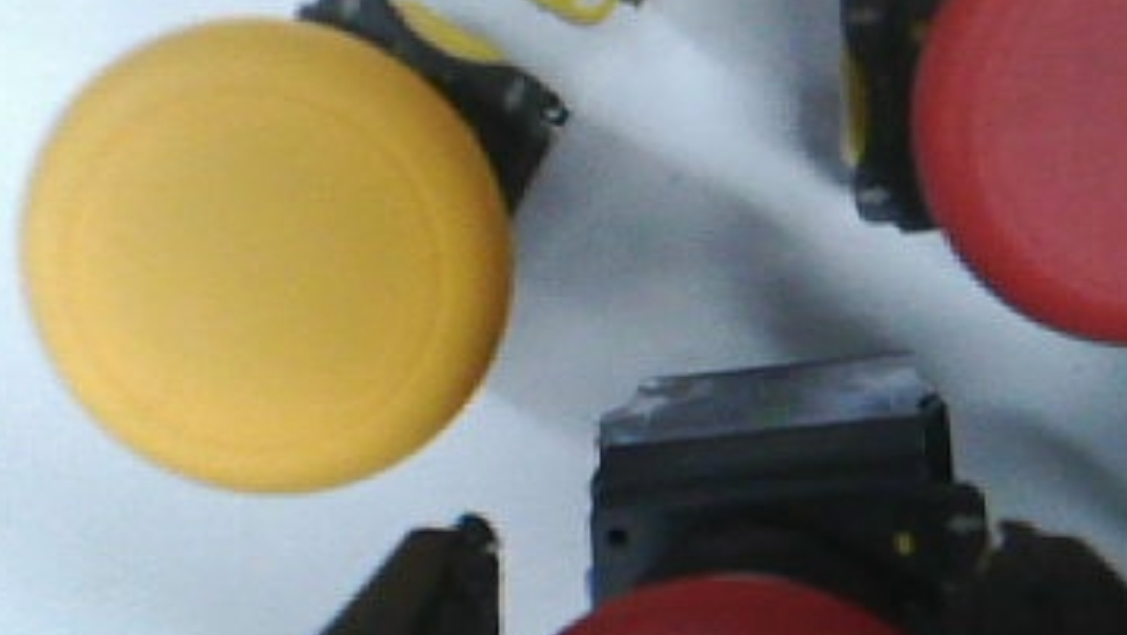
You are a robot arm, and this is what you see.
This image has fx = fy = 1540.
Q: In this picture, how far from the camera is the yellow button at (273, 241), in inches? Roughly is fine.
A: 5
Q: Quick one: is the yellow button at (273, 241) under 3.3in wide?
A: Yes
